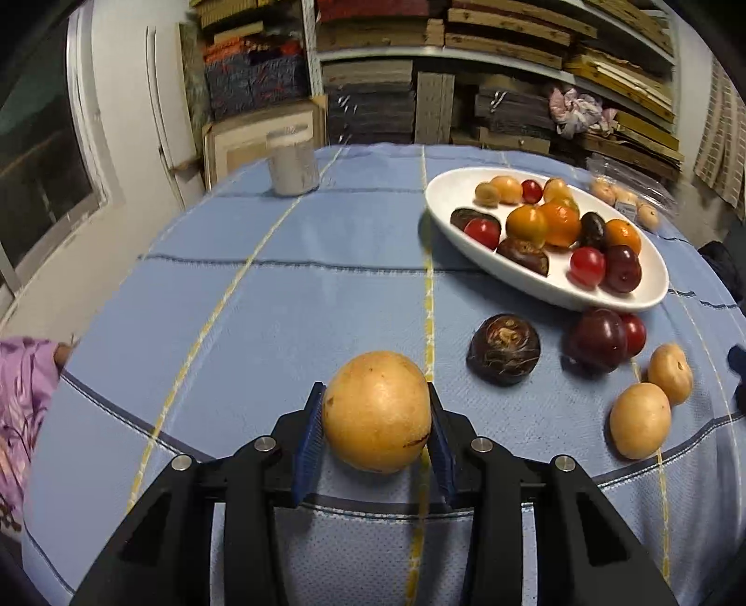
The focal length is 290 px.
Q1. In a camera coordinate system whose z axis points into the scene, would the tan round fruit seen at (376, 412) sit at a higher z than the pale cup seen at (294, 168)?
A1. no

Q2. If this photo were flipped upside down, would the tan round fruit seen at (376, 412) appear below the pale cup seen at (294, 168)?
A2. no

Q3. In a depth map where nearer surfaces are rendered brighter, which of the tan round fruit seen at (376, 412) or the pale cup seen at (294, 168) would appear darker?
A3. the pale cup

